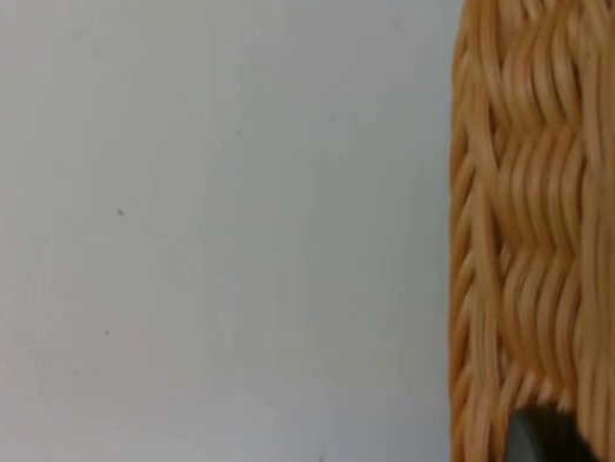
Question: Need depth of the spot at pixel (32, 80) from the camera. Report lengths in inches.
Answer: 7.5

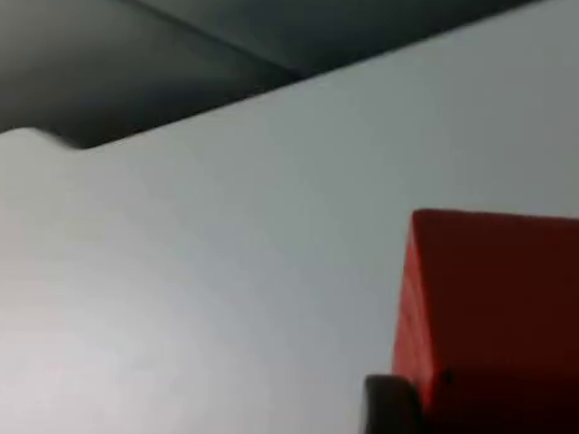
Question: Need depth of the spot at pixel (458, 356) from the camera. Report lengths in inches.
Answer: 3.9

